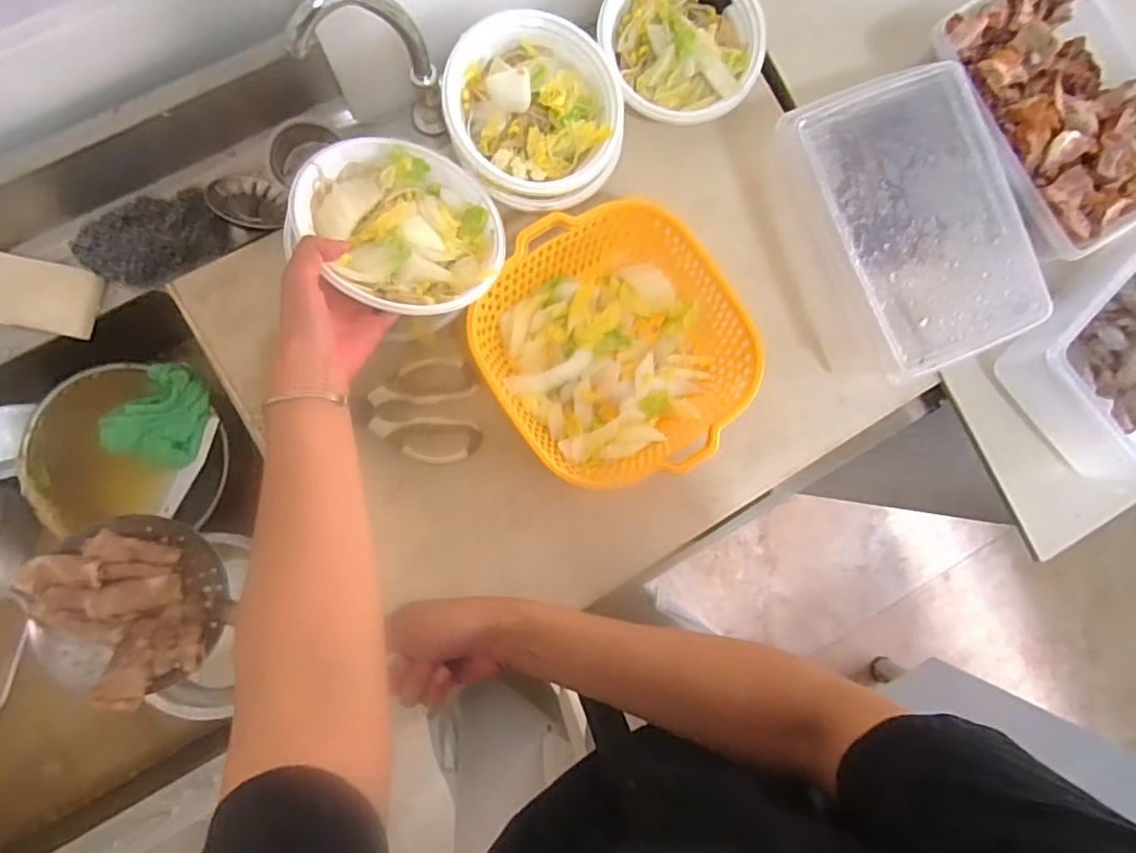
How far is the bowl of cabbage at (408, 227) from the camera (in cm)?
54.3
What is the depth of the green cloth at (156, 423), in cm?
63.9
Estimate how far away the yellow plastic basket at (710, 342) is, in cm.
57.7
